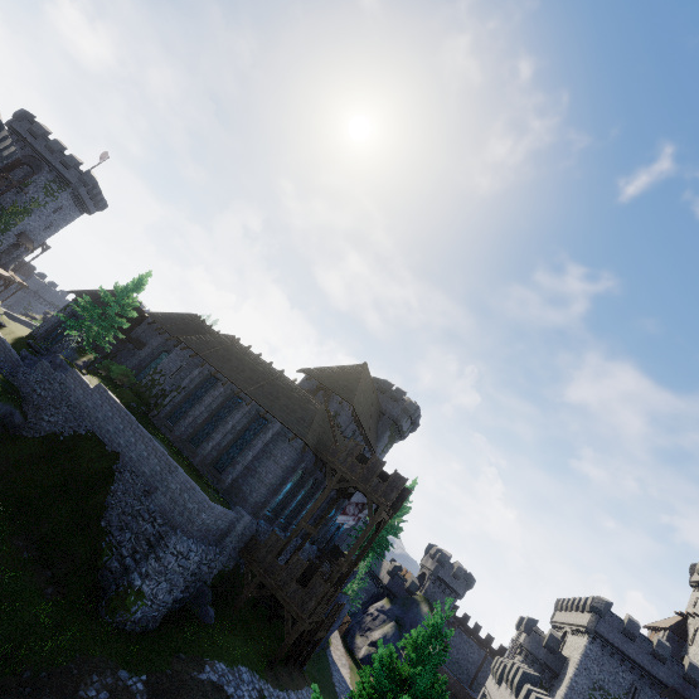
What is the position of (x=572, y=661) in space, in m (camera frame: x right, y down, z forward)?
(25.49, 35.59, 46.19)

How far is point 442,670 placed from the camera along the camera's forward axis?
53.0 metres

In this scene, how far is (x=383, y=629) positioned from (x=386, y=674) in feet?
176

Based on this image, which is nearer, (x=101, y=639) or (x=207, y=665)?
(x=101, y=639)

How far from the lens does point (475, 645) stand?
194 ft

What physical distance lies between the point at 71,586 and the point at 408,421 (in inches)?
1637

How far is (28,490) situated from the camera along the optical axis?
23056 mm

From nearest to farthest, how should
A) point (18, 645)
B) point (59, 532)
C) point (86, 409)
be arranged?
point (18, 645) → point (59, 532) → point (86, 409)

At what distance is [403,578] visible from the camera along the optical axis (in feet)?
201

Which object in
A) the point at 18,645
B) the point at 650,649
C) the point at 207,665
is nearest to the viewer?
the point at 18,645

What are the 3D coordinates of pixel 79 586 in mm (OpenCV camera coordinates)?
(-12742, 11237, 20092)

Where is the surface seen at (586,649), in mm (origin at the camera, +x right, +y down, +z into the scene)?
(26550, 33509, 45197)

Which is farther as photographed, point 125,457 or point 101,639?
point 125,457

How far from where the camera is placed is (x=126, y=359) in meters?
40.2

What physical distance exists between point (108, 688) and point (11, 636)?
4.18 meters

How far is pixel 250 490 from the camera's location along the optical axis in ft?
90.7

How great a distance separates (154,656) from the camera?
744 inches

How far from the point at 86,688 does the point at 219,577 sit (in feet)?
34.5

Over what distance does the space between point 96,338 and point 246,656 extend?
24820mm

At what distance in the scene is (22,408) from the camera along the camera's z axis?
93.4ft

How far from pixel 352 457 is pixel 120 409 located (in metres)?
15.9

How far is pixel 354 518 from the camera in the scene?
29441 millimetres

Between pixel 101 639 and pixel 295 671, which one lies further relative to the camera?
pixel 295 671
